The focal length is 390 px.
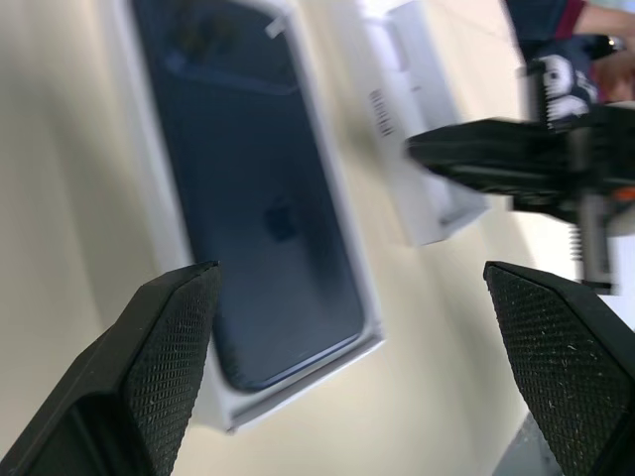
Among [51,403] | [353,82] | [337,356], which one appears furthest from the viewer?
[353,82]

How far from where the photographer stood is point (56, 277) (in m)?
0.118

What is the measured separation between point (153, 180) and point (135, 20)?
59mm

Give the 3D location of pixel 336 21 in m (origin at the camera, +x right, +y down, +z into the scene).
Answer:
(0.013, -0.149, 0.265)

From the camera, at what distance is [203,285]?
90 millimetres

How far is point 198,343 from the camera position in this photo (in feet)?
0.284

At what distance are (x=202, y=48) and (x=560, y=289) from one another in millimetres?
145

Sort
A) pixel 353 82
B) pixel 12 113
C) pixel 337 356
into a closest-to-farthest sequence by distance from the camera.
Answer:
pixel 12 113
pixel 337 356
pixel 353 82

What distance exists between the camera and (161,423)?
6.6cm

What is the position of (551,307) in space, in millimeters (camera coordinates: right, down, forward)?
(45, 13, 74)

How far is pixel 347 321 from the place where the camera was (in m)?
0.168

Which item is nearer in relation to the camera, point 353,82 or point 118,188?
point 118,188

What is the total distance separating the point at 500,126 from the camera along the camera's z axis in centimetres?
18.2

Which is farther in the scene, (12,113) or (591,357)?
(12,113)

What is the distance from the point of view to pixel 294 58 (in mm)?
188

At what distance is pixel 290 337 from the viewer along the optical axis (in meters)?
0.143

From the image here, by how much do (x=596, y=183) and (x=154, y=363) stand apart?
0.185 meters

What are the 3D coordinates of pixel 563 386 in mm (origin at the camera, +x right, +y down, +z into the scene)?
(45, 27, 70)

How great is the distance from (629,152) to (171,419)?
0.196m

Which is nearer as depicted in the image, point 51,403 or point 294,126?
point 51,403

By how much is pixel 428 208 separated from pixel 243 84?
0.496 ft

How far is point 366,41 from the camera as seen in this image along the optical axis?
0.280 meters
